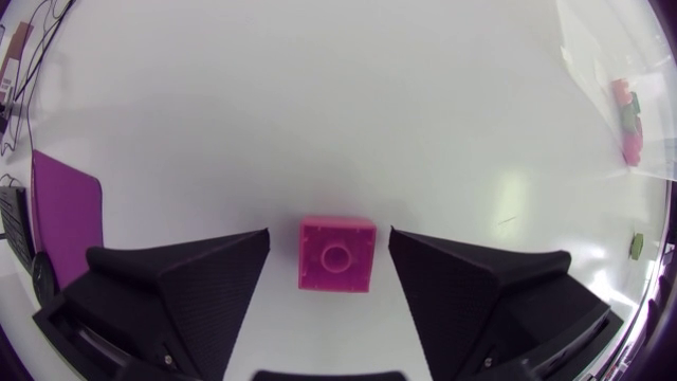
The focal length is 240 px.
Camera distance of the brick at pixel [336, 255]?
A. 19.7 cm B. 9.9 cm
B. 9.9 cm
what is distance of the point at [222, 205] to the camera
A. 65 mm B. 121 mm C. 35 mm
B. 121 mm
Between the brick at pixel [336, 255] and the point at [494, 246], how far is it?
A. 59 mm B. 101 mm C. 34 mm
B. 101 mm
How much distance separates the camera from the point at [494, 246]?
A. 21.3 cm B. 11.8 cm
B. 11.8 cm
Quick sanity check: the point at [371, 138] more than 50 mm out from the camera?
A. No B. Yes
B. Yes
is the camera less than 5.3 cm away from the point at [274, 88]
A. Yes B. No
B. No
